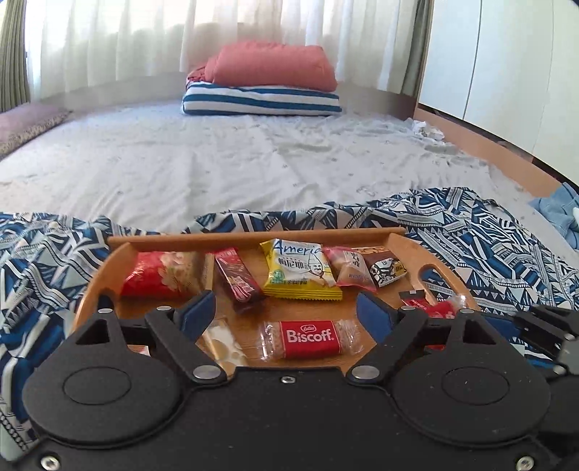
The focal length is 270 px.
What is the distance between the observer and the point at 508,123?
780mm

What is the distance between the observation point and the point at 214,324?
201 millimetres

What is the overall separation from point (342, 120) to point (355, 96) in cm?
48.8

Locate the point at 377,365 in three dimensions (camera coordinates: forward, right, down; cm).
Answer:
(6.2, 2.3, 3.6)

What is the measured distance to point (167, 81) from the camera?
42.58 inches

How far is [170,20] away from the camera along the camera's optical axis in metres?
0.90

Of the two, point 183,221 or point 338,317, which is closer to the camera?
point 338,317

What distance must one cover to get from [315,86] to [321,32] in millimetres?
467

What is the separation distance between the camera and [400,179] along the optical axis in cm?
56.9

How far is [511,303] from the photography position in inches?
10.43

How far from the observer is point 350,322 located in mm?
225

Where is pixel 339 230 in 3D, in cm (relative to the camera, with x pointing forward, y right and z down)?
(33.1, 6.3, 0.3)

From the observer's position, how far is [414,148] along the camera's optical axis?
0.84m

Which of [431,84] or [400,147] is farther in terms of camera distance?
[431,84]

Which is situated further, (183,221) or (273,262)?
(183,221)

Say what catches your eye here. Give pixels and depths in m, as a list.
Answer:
- red bag (163,275): 0.210 m
- wooden tray (253,237): 0.299 m
- red Biscoff packet (311,338): 0.201 m
- yellow packet (298,272): 0.261 m

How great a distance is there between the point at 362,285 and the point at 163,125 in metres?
0.78

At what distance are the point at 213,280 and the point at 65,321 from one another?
0.15m
